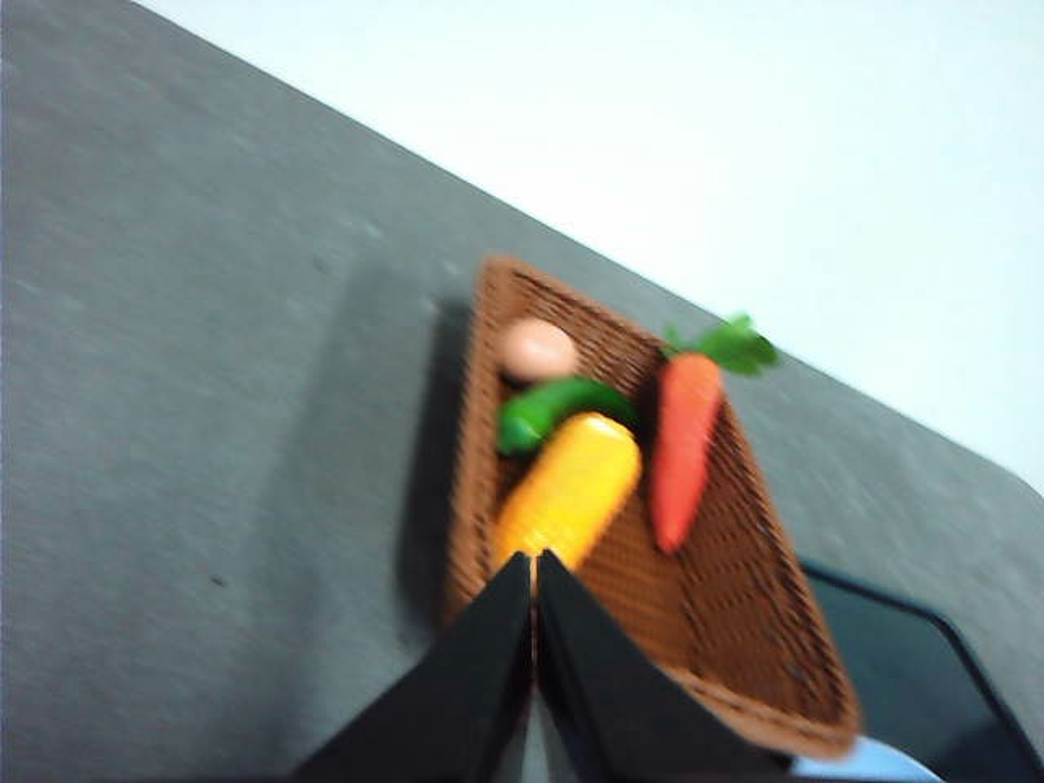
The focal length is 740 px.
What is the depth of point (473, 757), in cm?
7.1
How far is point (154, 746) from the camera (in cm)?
22.4
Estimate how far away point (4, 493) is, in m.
0.255
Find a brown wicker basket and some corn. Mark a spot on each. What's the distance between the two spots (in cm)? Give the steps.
Brown wicker basket: at (743, 627), depth: about 37.0 cm
Corn: at (570, 486), depth: about 34.2 cm
Offset across the image: about 11.4 cm
Depth offset = 37.0 - 34.2 = 2.8 cm
Distance = sqrt(offset across the image^2 + depth offset^2) = sqrt(11.4^2 + 2.8^2) = 11.7 cm
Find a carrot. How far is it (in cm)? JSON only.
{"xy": [684, 446], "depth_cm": 45.2}
